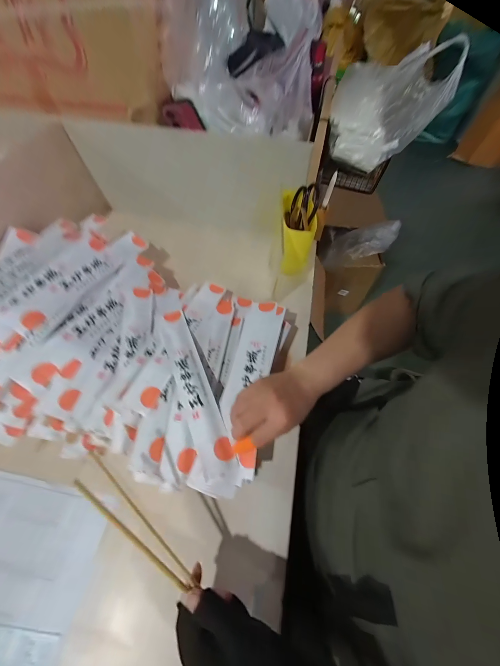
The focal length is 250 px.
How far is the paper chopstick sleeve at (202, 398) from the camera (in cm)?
39.2
